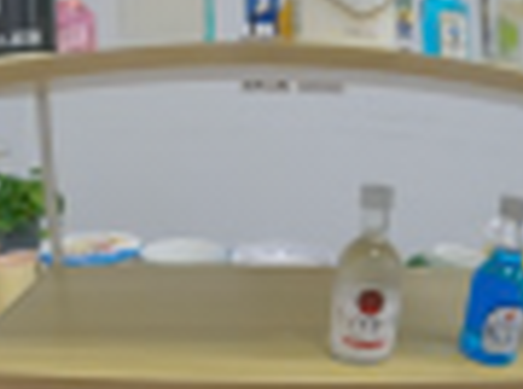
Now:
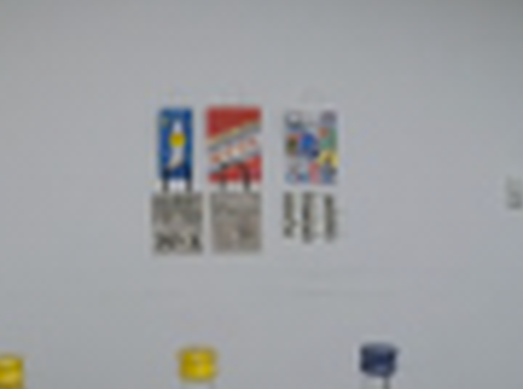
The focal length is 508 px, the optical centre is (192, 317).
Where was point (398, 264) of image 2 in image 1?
[468, 118]
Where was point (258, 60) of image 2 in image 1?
out of view
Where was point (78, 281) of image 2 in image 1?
[166, 117]
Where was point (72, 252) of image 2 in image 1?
[161, 89]
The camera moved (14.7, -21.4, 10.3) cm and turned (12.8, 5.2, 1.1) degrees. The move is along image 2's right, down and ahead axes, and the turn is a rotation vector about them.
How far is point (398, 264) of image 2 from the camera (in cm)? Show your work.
Match in image 1: (468, 118)
Lens distortion: too large to triangulate
Estimated depth ≈ 189.6 cm
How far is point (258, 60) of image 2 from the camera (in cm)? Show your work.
Match in image 1: out of view, so can't triangulate
Estimated depth ≈ 175.3 cm
